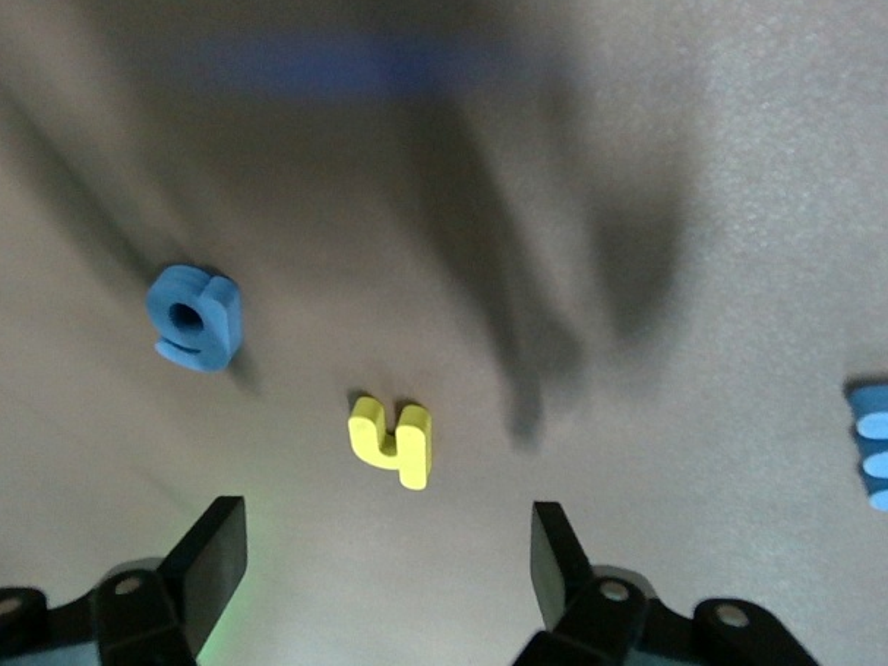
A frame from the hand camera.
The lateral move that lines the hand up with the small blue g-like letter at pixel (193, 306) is 4.9 centimetres to the left.
